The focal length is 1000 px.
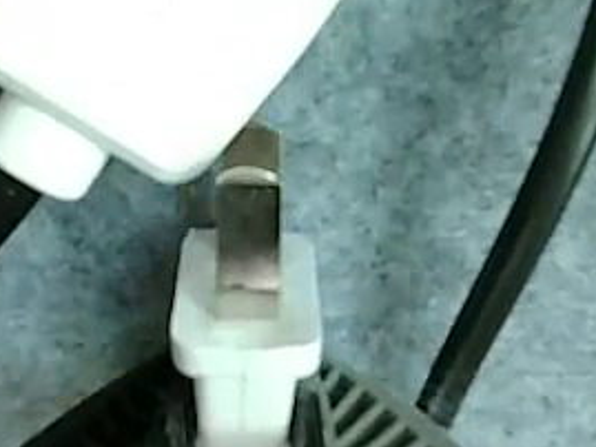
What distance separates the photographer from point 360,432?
104 millimetres

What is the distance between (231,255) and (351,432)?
0.022 metres

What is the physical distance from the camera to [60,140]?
0.091 metres

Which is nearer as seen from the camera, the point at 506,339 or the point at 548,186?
the point at 548,186

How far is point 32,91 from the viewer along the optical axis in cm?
8.7

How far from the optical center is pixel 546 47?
0.111m

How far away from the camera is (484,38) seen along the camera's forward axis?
11.0 cm

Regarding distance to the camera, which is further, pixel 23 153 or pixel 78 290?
pixel 78 290

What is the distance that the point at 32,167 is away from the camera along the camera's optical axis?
0.304 ft

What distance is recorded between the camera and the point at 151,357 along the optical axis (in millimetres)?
116

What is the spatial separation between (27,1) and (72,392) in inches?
2.06

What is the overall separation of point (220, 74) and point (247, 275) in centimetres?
2.3

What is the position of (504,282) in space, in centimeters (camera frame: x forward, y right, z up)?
(10.6, 2.2, -0.6)

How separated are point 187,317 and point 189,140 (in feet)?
0.073

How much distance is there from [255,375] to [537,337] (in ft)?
0.128

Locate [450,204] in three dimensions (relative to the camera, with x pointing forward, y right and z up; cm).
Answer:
(11.6, 1.8, 0.2)

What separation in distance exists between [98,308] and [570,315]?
2.24 inches

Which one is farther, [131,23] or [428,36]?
[428,36]

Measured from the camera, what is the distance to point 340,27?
108 mm

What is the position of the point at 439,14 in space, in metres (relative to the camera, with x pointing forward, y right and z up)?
(0.109, 0.015, 0.023)

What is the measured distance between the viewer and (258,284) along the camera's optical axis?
102 millimetres
